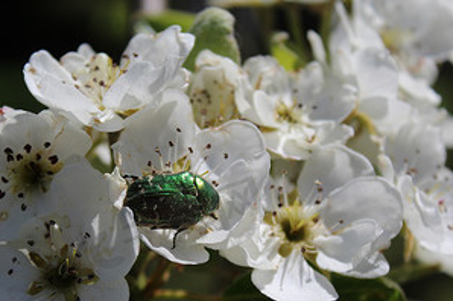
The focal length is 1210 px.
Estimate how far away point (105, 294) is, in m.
0.21
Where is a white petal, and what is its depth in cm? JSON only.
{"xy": [295, 285], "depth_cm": 21.9}
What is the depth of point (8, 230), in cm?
21.2
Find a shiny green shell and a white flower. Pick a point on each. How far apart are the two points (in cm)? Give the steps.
Shiny green shell: at (171, 199), depth ≈ 20.6 cm
White flower: at (60, 271), depth ≈ 21.9 cm
Gap in the image plane ≈ 2.4 cm
Depth gap = 21.9 - 20.6 = 1.3 cm
Straight-line distance = √(gap in the image plane² + depth gap²) = √(2.4² + 1.3²) = 2.7 cm
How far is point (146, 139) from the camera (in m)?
0.22
